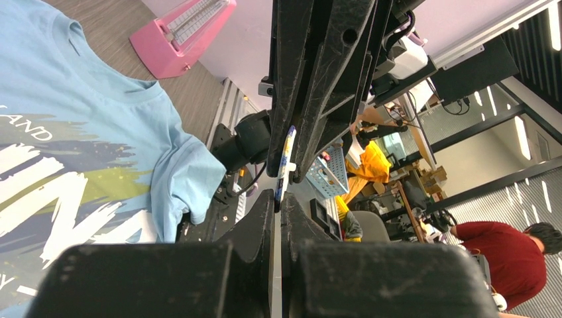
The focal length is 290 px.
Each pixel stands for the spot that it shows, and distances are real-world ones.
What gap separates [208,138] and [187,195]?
0.203 metres

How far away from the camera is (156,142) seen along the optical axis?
1.560 feet

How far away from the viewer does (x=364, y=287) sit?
0.101 feet

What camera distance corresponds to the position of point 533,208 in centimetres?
367.8

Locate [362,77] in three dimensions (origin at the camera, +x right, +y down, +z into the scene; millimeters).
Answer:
(52, -53, 184)

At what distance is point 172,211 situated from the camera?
1.278 feet

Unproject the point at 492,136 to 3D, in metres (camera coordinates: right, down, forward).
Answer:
(3.126, -0.351, 4.202)

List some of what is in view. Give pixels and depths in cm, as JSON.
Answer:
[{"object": "brooch", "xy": [285, 159], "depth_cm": 13.2}]

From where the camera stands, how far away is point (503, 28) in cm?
70.1

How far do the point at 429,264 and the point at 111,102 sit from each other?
50.1cm

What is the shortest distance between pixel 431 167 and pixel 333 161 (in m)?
0.365

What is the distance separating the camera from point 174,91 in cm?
58.9

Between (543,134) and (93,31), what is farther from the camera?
(543,134)

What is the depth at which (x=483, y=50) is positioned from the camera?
2.820 feet

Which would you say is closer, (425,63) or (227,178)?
(425,63)

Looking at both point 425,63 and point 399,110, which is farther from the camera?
point 399,110

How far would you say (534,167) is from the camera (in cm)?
381.1

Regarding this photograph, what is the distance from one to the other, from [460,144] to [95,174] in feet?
16.344
